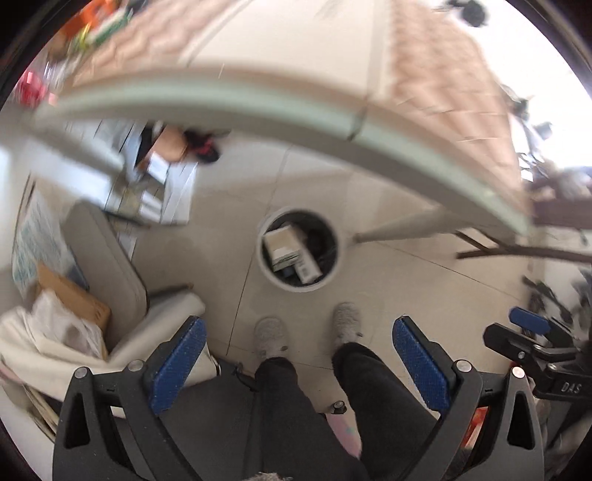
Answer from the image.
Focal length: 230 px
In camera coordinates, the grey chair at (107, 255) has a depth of 40 cm.
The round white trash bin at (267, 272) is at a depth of 61 cm.
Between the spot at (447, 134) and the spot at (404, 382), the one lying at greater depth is the spot at (404, 382).
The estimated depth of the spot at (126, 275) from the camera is 42 cm.
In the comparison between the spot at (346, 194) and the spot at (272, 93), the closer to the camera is the spot at (272, 93).
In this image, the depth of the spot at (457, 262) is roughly 98 cm.
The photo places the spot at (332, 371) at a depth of 87 cm.
